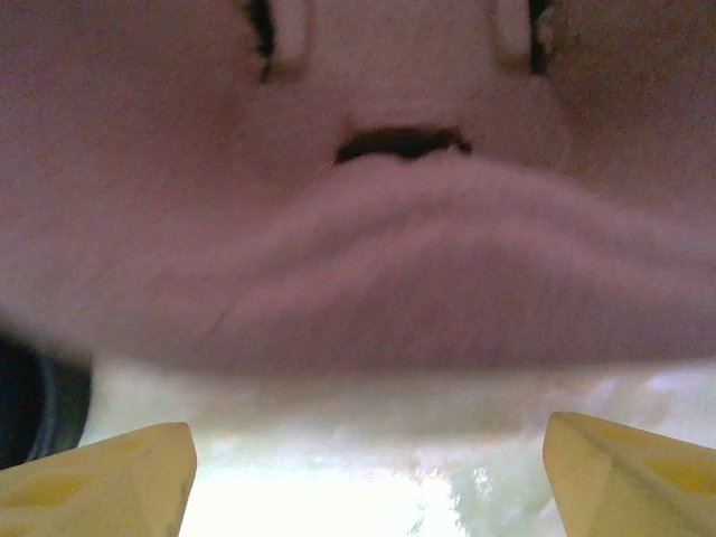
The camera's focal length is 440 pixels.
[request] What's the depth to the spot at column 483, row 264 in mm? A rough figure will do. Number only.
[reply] 125
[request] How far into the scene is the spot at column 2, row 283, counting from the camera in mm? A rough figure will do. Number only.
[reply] 120
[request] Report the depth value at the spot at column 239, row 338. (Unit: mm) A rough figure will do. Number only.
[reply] 124
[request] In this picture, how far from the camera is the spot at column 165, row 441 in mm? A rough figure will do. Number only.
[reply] 82
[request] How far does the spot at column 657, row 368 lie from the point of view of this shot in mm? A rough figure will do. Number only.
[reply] 126
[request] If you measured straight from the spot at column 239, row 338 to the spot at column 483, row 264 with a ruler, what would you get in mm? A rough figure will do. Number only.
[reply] 73
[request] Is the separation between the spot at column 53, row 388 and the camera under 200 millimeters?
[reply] Yes.
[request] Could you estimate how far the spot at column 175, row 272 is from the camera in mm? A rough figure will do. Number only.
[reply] 123
